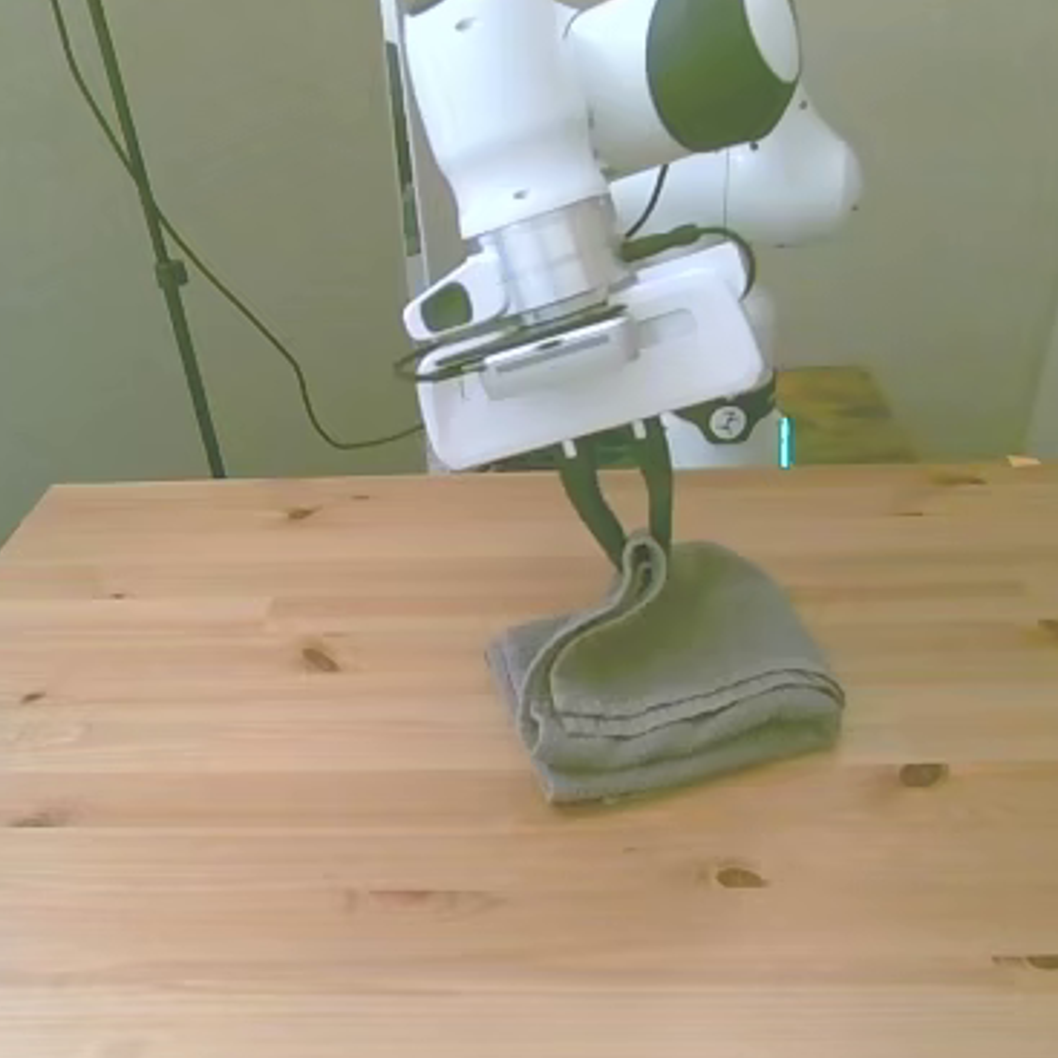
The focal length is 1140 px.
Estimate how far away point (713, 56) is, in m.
0.583
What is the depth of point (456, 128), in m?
0.590
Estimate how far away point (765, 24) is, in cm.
58.6
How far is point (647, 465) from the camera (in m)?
0.668
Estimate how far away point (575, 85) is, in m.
0.602
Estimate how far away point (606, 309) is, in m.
0.632
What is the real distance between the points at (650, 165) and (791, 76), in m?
0.094
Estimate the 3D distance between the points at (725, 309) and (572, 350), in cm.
8.8
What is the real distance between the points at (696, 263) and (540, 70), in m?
0.127
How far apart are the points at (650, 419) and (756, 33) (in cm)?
20.8
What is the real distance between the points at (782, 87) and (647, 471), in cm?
21.9
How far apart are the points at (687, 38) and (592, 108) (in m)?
0.071
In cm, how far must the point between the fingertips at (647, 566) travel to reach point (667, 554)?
2.1
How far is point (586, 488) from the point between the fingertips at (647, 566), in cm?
6.4
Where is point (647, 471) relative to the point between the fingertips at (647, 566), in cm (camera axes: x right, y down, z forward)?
-0.3, -5.6, -3.3
